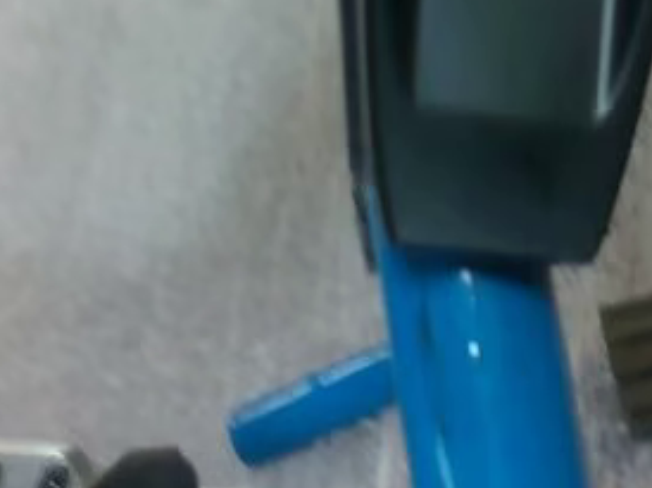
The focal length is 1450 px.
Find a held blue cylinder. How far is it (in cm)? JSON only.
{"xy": [486, 439], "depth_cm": 14.3}
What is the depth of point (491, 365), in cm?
14.8
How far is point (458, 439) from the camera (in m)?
0.143
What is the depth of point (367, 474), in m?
0.442
